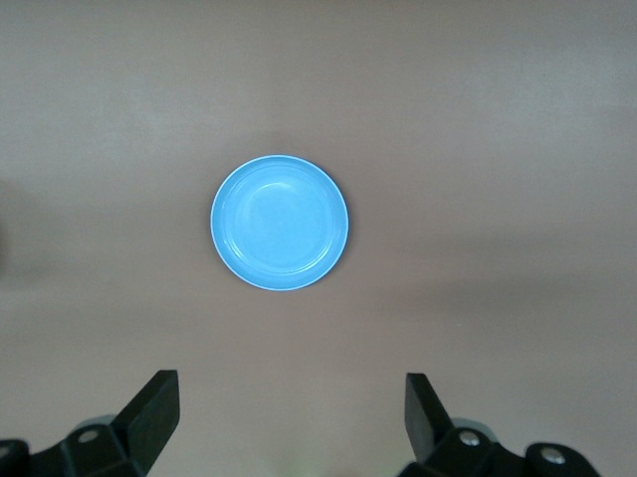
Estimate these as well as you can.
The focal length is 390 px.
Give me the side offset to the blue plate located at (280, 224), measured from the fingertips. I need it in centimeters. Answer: left 4.6 centimeters
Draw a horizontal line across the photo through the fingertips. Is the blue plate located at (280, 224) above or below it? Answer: above
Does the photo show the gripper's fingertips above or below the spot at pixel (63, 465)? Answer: above
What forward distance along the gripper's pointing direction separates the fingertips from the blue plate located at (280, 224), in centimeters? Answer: 42.2 centimeters
